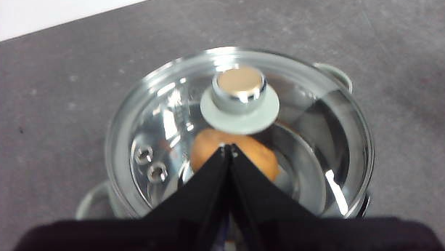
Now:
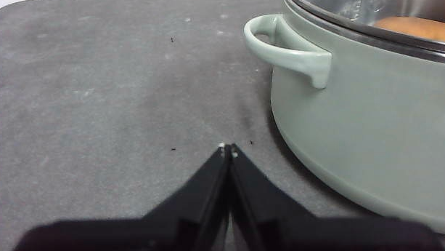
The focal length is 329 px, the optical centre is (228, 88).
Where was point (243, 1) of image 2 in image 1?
[92, 48]
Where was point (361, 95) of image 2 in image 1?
out of view
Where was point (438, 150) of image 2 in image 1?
out of view
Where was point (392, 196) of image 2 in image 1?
out of view
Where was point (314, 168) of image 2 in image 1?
out of view
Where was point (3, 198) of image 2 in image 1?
out of view
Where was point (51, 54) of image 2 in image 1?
out of view
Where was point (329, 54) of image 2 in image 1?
hidden
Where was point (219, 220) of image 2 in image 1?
on the gripper
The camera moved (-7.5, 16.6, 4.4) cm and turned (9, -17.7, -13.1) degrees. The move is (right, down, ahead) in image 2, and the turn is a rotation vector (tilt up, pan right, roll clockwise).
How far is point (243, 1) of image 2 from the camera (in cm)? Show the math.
In image 1: (92, 48)
Lens distortion: small
Corrected for the turn = (92, 48) rotated by (-9, 17.7, 13.1) degrees = (207, 85)
Disparity in y = 85 - 1 = 84 px
Pixels from centre = 85 - 88 = -3 px
Depth = (focal length * move down - pixels from centre * move ahead) / disparity = (329 * 16.6 - (-3) * 4.4) / 84 = (5461.4 - (-13.2)) / 84 = 5474.6 / 84 = 65.2 cm
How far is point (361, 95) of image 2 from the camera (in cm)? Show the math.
In image 1: out of view, so can't triangulate
Depth: about 18.6 cm
